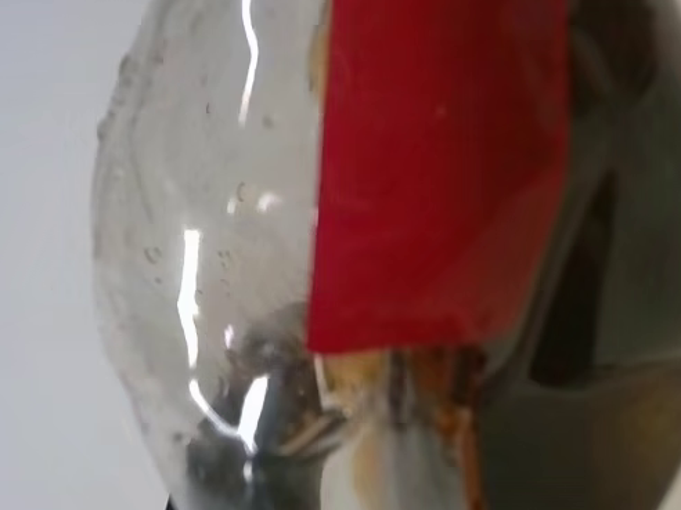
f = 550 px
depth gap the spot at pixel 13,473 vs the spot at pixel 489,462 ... 0.229 meters
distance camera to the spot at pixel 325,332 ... 0.122 meters
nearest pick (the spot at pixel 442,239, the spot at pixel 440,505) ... the spot at pixel 440,505
